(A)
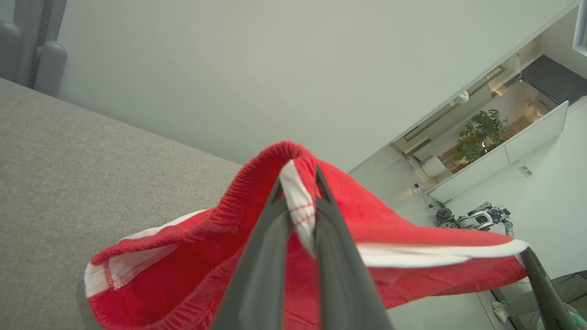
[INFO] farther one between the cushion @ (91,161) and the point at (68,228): cushion @ (91,161)
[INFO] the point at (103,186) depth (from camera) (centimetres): 20
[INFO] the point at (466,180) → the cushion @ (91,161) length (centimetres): 403
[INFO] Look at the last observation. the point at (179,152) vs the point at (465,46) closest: point at (179,152)
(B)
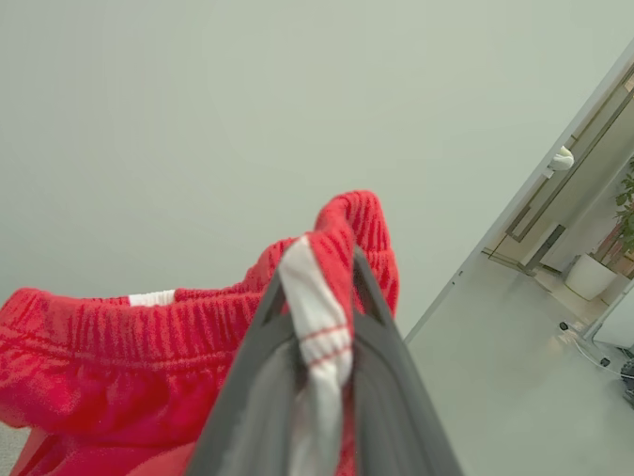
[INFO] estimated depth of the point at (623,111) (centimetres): 375
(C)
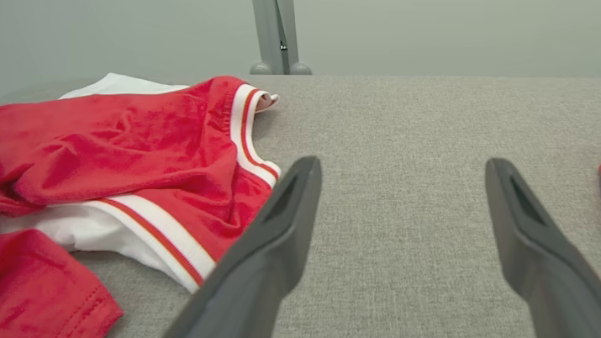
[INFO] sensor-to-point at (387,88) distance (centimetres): 38
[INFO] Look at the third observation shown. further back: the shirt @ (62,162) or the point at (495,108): point at (495,108)
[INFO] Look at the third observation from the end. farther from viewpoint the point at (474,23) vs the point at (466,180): point at (466,180)
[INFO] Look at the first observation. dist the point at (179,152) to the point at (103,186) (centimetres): 11
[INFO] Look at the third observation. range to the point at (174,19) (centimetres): 70
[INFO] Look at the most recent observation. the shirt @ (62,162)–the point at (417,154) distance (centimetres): 21
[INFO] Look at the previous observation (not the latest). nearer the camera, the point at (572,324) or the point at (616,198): point at (572,324)
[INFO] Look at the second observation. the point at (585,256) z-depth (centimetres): 439
